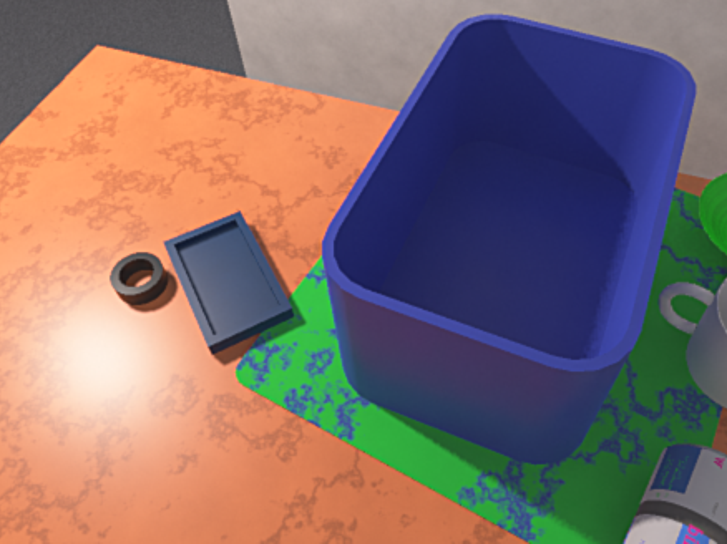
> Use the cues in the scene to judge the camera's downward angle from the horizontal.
56 deg
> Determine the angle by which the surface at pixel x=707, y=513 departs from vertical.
87 deg
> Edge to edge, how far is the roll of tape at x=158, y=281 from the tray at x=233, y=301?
0.8 centimetres
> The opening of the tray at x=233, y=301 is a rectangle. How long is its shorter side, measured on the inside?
6.3 centimetres
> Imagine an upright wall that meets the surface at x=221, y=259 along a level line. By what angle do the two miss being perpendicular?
0 deg
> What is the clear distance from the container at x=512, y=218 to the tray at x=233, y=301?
5.5 centimetres
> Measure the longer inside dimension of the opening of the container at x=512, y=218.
31.8 centimetres
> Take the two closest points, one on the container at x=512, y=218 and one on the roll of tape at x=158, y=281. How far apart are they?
18.4 centimetres
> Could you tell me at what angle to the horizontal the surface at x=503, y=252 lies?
0 deg
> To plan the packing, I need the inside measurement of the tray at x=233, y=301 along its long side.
11.4 centimetres
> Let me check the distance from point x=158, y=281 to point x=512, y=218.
34.5 centimetres
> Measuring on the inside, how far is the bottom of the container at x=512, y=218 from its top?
15.9 centimetres
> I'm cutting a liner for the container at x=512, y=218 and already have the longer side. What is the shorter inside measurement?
20.4 centimetres
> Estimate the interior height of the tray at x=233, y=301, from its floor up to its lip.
0.8 centimetres
